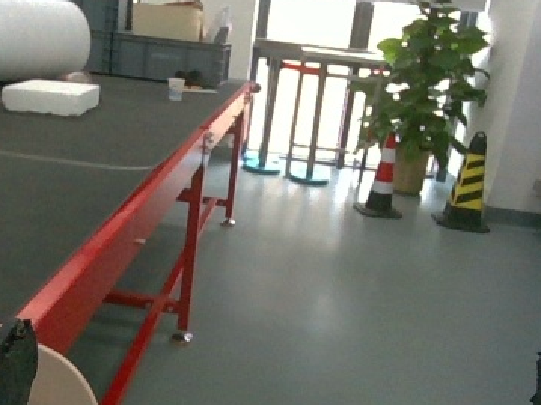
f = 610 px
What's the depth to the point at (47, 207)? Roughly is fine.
Roughly 107 centimeters.
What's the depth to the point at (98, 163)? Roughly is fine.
Roughly 141 centimeters.
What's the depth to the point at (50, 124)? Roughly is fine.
Roughly 177 centimeters.
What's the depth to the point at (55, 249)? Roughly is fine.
Roughly 90 centimeters.
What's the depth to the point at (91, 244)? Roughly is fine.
Roughly 94 centimeters.
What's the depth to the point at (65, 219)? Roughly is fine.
Roughly 103 centimeters.
